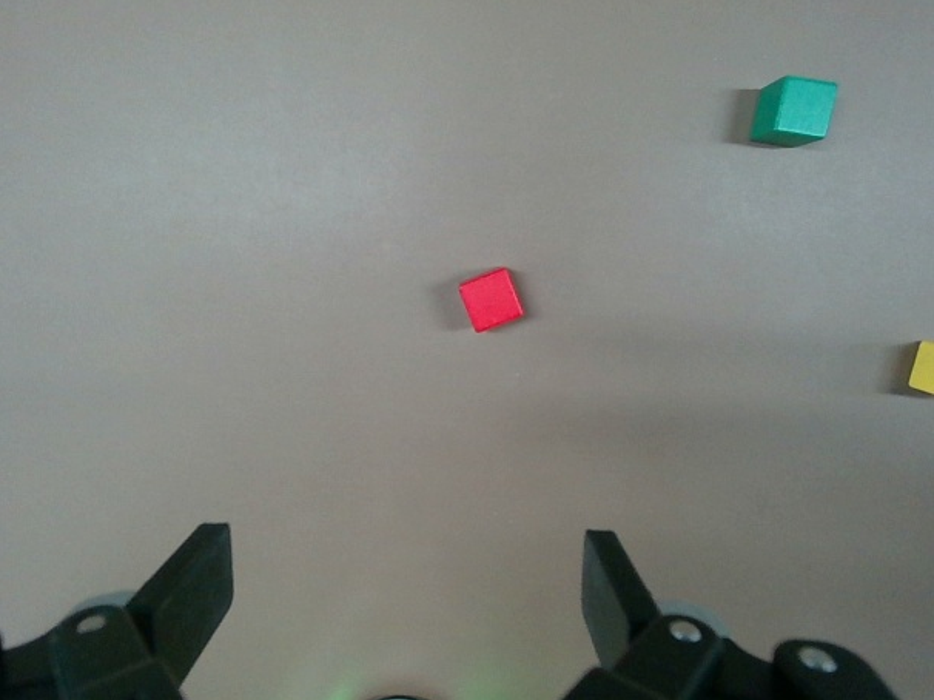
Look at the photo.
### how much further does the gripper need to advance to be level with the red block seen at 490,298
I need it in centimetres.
42.1 centimetres.

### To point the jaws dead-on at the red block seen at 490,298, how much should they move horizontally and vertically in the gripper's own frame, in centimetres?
5.3 centimetres to the right, 6.5 centimetres up.

